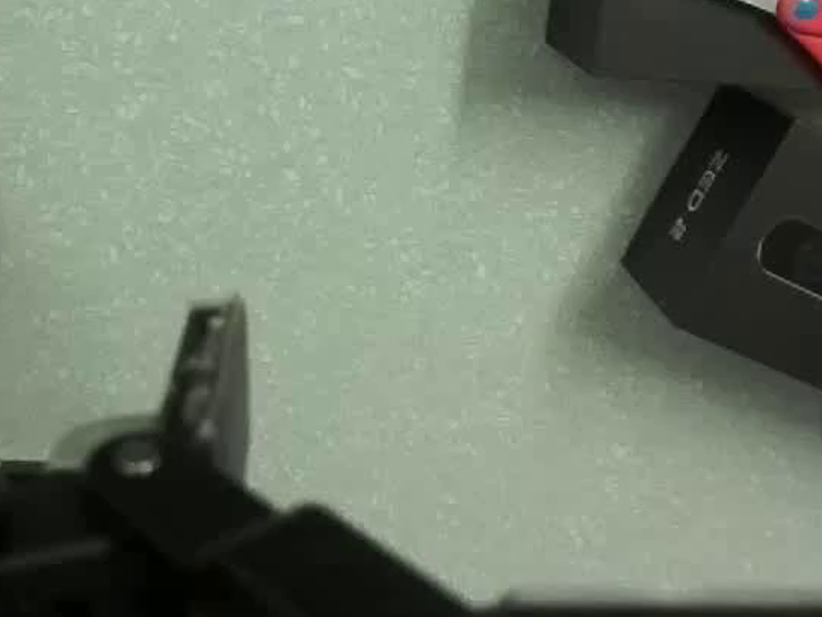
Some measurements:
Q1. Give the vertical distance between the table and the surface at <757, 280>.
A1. 7.5 centimetres

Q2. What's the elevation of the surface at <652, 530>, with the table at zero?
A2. 0.0 centimetres

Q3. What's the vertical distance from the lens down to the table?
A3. 50.7 centimetres

